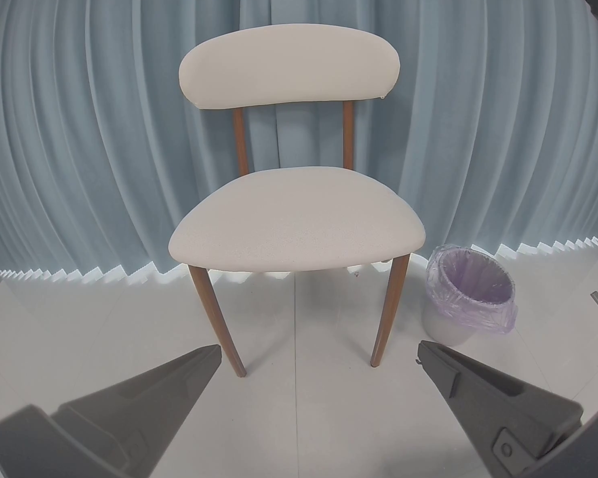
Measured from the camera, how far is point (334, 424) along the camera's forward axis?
39.0cm

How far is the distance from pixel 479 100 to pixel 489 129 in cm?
15.3

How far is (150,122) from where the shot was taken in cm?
44.0

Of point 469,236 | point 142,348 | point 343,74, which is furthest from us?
point 469,236

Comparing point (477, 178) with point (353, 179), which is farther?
point (477, 178)

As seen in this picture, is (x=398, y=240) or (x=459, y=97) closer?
(x=398, y=240)

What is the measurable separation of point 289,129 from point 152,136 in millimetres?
378

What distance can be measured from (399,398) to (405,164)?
0.660m

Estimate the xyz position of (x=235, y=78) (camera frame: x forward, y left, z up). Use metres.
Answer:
(0.370, 0.139, 0.339)

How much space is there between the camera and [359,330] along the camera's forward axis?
0.611m

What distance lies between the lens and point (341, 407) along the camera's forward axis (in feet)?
1.392

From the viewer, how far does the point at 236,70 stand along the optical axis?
35.9cm

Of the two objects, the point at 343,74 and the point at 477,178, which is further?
the point at 477,178

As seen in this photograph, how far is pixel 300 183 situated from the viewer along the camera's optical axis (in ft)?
1.407

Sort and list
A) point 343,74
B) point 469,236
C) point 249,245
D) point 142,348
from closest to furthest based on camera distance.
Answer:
point 249,245
point 343,74
point 142,348
point 469,236

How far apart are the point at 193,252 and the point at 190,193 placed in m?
0.417

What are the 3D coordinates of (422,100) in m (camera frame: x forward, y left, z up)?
(0.457, -0.334, 0.390)

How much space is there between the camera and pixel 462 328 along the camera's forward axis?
0.392m

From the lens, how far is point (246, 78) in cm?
37.7

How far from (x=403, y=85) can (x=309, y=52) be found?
0.285 meters

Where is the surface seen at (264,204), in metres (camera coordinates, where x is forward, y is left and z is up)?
(0.341, 0.057, 0.056)

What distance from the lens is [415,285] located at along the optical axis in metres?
0.759

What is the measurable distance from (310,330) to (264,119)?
25.41 inches
